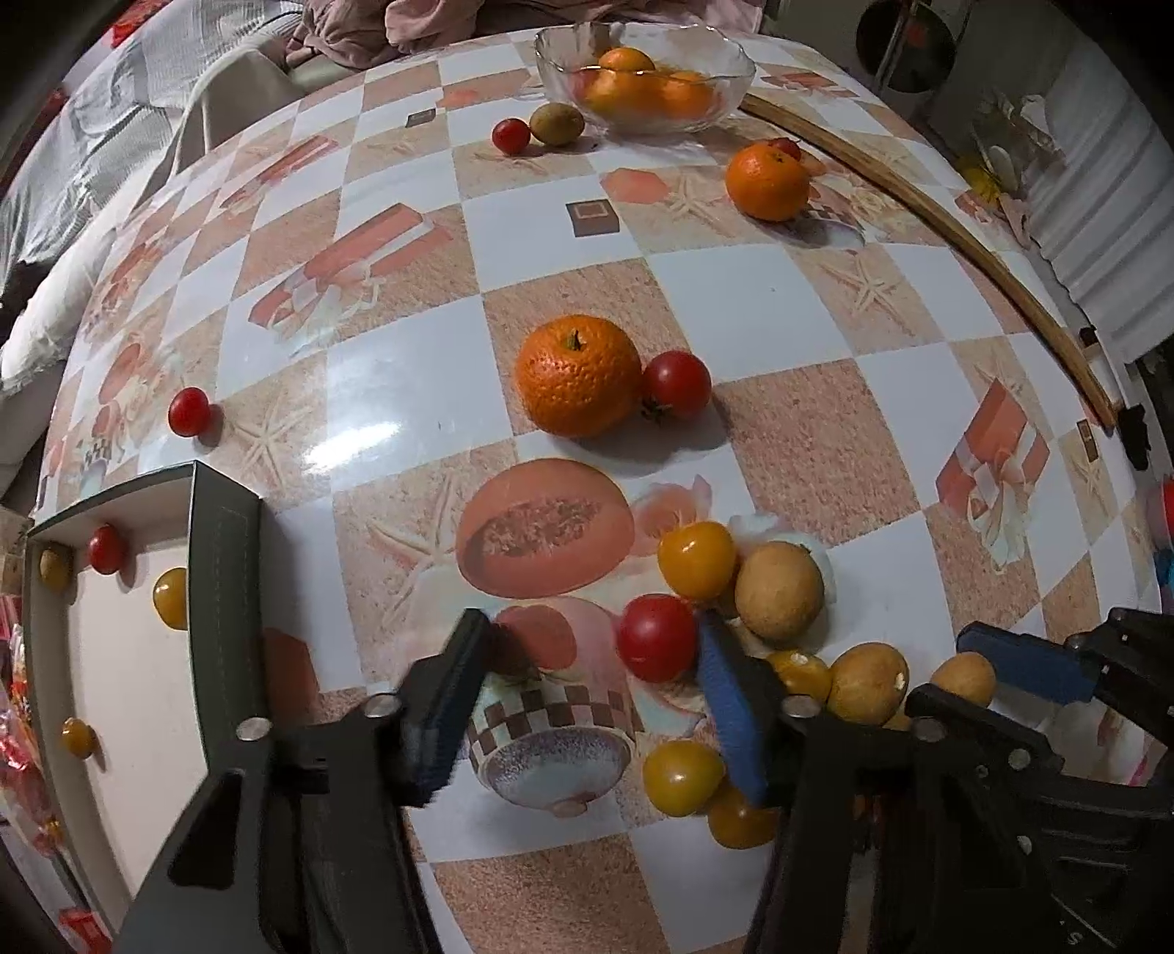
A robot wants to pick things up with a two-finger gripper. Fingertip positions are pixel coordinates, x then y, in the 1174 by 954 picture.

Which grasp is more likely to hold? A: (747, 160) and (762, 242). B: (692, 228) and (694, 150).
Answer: A

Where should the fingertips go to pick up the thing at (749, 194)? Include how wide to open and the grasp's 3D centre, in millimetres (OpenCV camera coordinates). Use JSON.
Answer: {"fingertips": [[709, 170], [790, 238]], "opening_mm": 55, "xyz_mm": [70, -134, 161]}

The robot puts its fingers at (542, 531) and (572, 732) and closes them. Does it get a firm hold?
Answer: No

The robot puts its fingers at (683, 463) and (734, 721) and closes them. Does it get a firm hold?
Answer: Yes

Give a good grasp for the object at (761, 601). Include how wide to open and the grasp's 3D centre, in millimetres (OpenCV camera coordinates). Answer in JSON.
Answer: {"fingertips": [[574, 613], [832, 572]], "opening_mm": 78, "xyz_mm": [34, 26, 121]}

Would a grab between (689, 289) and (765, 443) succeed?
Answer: No

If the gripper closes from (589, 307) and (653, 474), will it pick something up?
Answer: Yes

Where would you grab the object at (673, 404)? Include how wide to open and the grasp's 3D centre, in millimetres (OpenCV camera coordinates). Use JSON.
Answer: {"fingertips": [[565, 309], [628, 488]], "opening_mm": 67, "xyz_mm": [1, -34, 135]}

